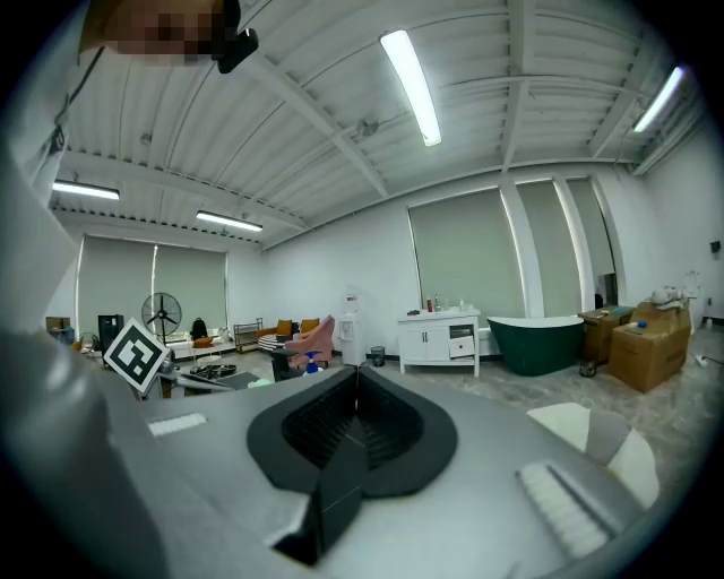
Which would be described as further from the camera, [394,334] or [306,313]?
[306,313]

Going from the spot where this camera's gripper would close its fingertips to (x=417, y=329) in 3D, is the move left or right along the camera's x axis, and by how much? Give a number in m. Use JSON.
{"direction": "right", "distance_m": 0.717}

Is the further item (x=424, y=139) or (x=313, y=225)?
(x=313, y=225)

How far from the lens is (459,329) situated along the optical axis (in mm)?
1860

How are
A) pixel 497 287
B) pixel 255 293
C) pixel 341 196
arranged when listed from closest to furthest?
pixel 497 287, pixel 341 196, pixel 255 293

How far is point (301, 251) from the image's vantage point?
367.4cm

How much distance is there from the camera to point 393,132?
59.67 inches

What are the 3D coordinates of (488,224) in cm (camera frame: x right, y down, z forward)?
(188.6, -87.3, 207.0)

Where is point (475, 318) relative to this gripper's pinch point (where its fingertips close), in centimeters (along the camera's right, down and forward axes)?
(129.9, 32.3, 155.0)

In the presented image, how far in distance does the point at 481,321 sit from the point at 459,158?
7.592 feet

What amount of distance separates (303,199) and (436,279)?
2499 millimetres

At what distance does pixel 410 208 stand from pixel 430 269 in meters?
1.078

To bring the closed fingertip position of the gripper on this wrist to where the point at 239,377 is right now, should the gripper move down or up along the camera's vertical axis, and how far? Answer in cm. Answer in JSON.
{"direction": "down", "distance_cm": 39.1}

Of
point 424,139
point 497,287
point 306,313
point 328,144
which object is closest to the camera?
point 424,139

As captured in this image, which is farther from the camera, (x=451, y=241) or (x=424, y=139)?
(x=451, y=241)

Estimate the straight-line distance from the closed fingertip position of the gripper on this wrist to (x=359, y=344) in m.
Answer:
2.626

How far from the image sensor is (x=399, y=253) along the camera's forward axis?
265.9 cm

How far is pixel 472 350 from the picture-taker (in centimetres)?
162.8

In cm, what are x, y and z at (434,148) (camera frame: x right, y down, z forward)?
(97.1, -172.8, 173.2)

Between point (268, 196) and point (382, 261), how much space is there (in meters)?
2.145

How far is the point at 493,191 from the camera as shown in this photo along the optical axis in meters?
2.017

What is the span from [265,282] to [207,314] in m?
1.675

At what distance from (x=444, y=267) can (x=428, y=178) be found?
1.352m

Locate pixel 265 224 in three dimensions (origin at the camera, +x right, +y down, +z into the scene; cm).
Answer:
(-201.4, -129.3, 331.7)

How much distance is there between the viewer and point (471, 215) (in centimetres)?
218.8

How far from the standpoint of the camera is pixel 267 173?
6.208 ft

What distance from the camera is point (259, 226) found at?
8.875 ft
